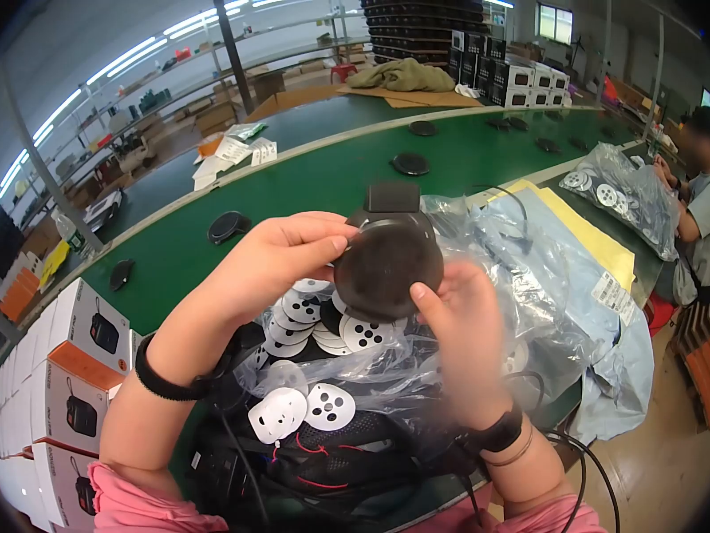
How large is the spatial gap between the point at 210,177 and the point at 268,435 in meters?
0.73

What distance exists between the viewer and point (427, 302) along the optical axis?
212 millimetres

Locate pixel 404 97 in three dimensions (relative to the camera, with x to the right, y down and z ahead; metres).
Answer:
(0.199, -0.682, 0.935)

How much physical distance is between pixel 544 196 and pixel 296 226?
0.57 m

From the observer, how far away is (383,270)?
0.22 metres

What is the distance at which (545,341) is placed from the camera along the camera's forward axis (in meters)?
0.26

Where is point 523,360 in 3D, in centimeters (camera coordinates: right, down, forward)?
(22.6, 12.5, 30.0)

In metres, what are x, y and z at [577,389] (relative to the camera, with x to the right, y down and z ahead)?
(0.326, 0.178, 0.268)

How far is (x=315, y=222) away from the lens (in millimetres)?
199

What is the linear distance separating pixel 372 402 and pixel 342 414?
0.04 meters

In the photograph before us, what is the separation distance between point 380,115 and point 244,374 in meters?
0.90

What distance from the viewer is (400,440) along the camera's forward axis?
0.25m

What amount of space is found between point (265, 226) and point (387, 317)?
0.428 ft

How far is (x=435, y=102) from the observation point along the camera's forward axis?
0.90 meters

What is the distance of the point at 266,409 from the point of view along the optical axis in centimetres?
27.4

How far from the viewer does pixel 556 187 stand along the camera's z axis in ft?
1.77

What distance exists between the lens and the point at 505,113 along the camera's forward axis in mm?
897

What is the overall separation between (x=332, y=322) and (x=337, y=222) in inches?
6.63
